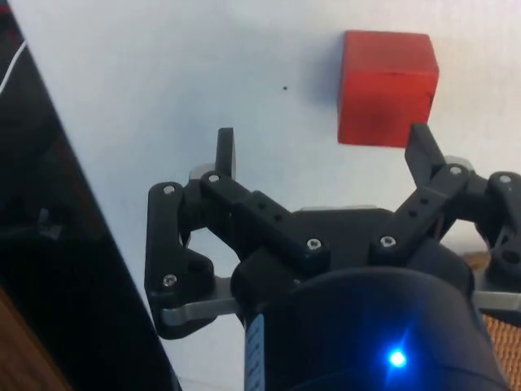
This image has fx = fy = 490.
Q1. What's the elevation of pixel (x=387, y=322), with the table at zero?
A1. 228 mm

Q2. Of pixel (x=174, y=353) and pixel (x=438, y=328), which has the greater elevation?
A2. Pixel (x=438, y=328)

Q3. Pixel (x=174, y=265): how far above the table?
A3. 201 mm

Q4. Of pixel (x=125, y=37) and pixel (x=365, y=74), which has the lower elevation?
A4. Pixel (x=125, y=37)

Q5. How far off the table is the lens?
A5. 291 mm

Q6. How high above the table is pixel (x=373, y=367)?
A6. 239 mm

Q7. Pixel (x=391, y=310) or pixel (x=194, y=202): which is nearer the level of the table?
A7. Pixel (x=194, y=202)

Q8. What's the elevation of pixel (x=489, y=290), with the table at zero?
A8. 197 mm

